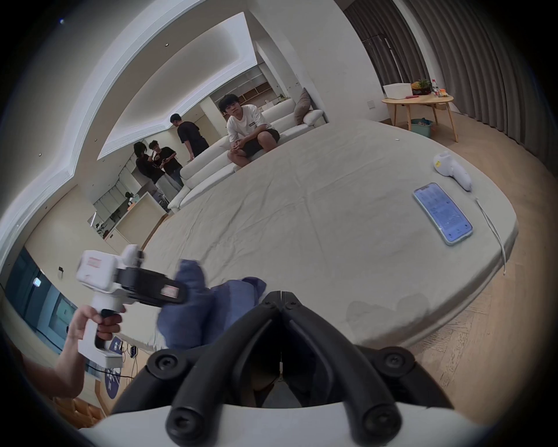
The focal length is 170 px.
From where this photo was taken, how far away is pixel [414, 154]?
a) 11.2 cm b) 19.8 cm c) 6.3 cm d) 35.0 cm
d) 35.0 cm
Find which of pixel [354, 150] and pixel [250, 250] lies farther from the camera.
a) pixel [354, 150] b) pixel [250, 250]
a) pixel [354, 150]
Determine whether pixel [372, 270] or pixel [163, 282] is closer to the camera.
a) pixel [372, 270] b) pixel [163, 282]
b) pixel [163, 282]
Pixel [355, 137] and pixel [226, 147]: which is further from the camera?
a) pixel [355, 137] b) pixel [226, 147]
b) pixel [226, 147]
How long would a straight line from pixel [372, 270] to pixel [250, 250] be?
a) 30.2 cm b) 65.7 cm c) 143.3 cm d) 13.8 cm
a) 30.2 cm
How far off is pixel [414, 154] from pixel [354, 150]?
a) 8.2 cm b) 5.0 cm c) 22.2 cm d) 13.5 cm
c) 22.2 cm
